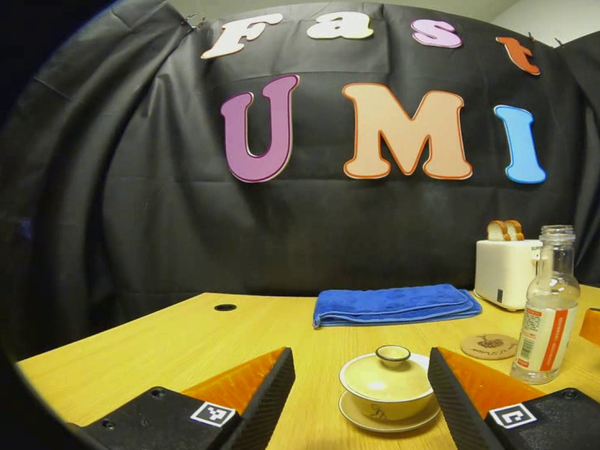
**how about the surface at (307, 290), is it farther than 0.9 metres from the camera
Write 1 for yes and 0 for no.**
0

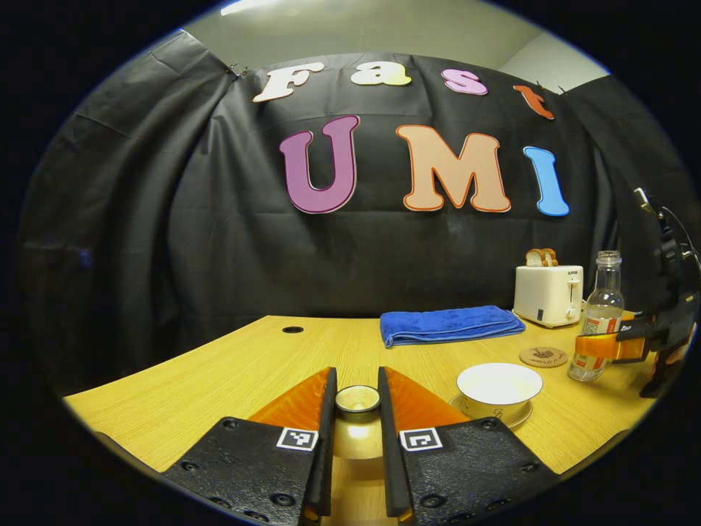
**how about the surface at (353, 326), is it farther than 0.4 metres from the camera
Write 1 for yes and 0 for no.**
1

